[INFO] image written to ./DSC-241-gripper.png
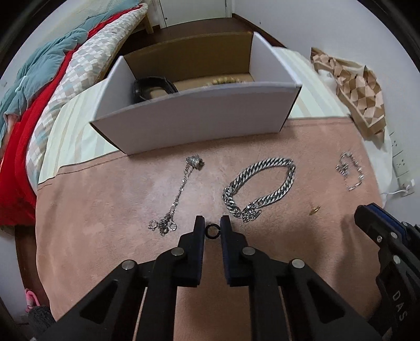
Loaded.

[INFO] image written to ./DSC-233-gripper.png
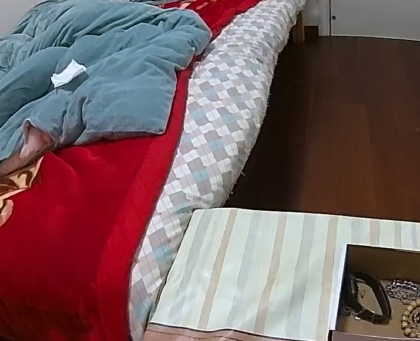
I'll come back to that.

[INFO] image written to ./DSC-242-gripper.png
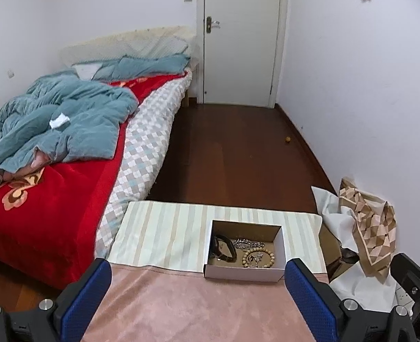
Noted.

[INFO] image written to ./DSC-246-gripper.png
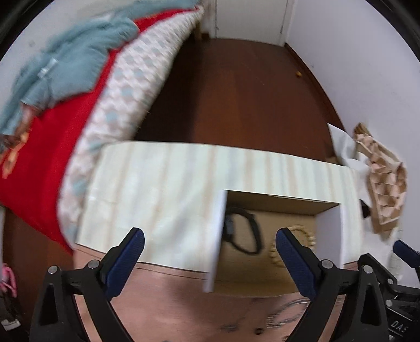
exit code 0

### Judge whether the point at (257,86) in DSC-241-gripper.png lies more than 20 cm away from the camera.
no

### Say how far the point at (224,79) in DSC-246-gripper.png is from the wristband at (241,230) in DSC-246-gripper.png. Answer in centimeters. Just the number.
114.2

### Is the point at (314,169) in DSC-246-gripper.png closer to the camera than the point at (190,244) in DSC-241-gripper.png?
no

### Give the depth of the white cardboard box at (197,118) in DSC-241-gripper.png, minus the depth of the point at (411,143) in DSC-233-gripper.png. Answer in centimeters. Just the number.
-112.0

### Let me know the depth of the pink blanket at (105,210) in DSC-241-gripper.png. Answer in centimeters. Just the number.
14.8

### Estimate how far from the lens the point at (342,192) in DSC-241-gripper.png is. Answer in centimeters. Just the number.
13.5

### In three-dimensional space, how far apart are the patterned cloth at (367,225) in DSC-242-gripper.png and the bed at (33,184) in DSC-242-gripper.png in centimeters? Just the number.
139.1

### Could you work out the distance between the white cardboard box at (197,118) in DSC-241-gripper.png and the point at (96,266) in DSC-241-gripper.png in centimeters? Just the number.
19.0

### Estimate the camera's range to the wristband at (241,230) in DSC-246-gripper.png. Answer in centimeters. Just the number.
23.0

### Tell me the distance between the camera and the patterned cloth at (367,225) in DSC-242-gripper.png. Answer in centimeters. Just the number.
74.6

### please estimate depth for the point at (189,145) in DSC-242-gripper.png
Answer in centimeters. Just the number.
165.6

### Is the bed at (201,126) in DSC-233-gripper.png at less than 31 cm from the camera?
no

